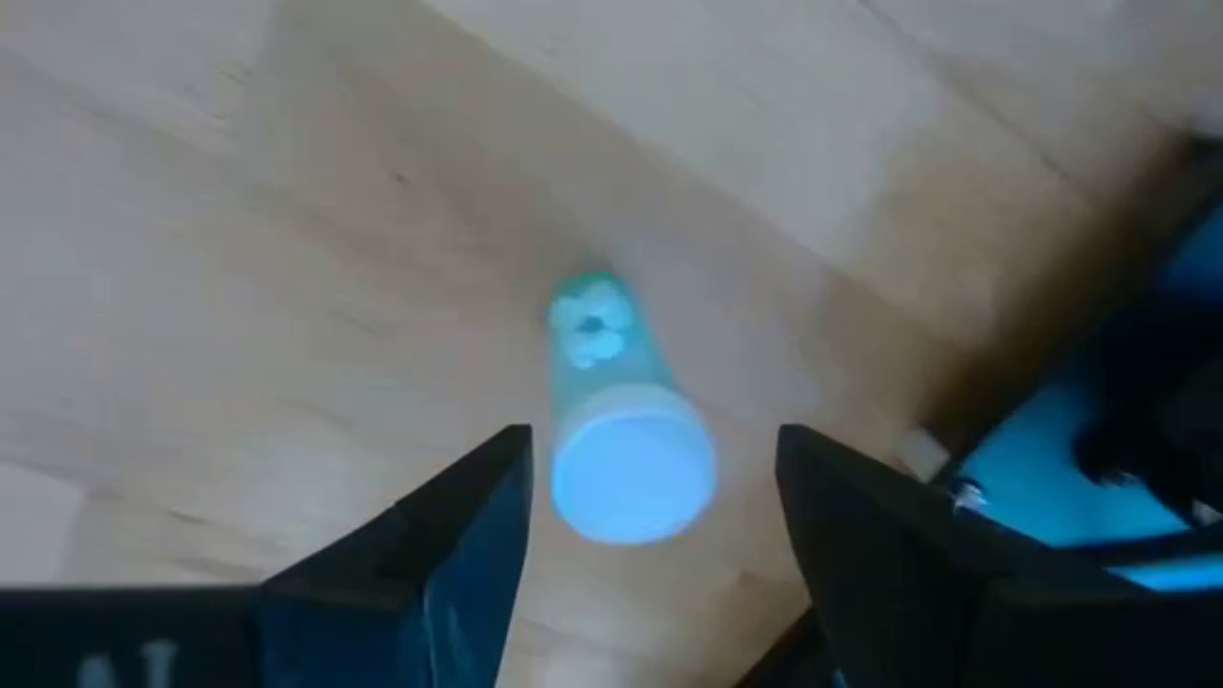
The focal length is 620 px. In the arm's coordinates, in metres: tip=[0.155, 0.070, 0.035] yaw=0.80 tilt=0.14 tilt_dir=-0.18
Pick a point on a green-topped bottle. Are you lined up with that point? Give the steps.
Green-topped bottle: pixel (622, 430)
Going straight down, the gripper lands at: (669, 441)
Error right in the picture ≈ -0.009 m
Error up in the picture ≈ 0.012 m
Picture right, in the arm's axes = (cos(yaw), sin(yaw)) = (cos(0.80), sin(0.80)) = (0.697, 0.717)
Picture up, in the arm's axes = (-sin(yaw), cos(yaw)) = (-0.717, 0.697)
Move = error right × picture right + error up × picture up = -0.009 × (0.697, 0.717) + 0.012 × (-0.717, 0.697) = (-0.015, 0.002) m
Target = tip + move = (0.155, 0.070) + (-0.015, 0.002) = (0.140, 0.072) m
Length of the move = √((-0.015)² + 0.002²) = 0.015 m
Lined up (within 0.02 m)? 0.015 < 0.02, so yes
